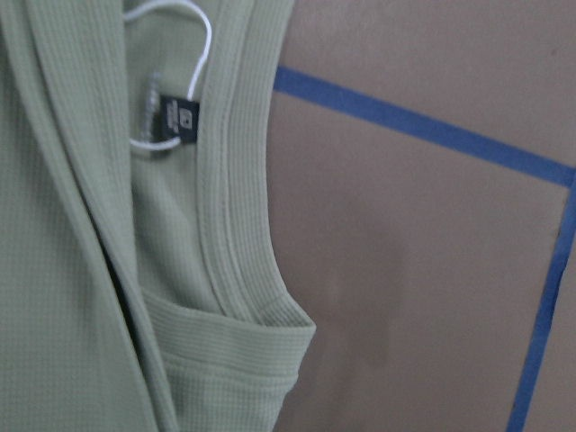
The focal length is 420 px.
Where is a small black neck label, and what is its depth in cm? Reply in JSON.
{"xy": [178, 112], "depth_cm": 15.6}
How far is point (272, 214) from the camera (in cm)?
16.8
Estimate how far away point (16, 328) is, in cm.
14.6
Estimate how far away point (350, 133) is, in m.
0.174
